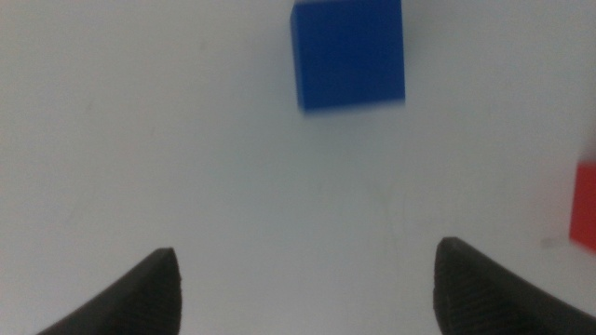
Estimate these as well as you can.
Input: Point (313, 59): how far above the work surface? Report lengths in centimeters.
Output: 5.2
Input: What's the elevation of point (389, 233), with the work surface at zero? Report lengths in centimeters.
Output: 0.0
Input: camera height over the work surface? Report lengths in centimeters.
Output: 25.4
